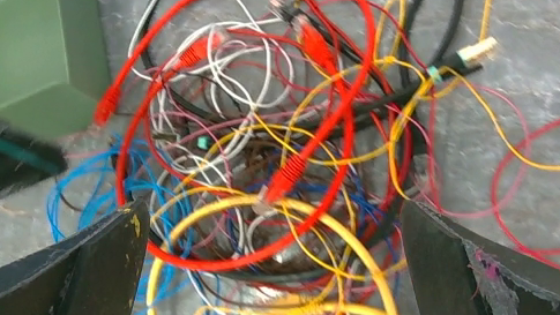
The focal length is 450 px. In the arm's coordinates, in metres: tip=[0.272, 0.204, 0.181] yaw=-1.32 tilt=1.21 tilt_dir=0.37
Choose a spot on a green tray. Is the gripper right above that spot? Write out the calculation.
Green tray: pixel (8, 30)
Going straight down, the gripper lands at: (348, 254)
Offset right in the image ≈ -0.339 m
Offset up in the image ≈ 0.239 m
Image right, in the arm's axes = (cos(yaw), sin(yaw)) = (cos(-1.32), sin(-1.32)) = (0.248, -0.969)
Image up, in the arm's axes = (-sin(yaw), cos(yaw)) = (0.969, 0.248)
Move = offset right × image right + offset up × image up = -0.339 × (0.248, -0.969) + 0.239 × (0.969, 0.248) = (0.148, 0.388) m
Target = tip + move = (0.272, 0.204) + (0.148, 0.388) = (0.420, 0.592) m
Length of the move = √(0.148² + 0.388²) = 0.415 m
Lined up (within 0.02 m)? 0.415 ≥ 0.02, so no
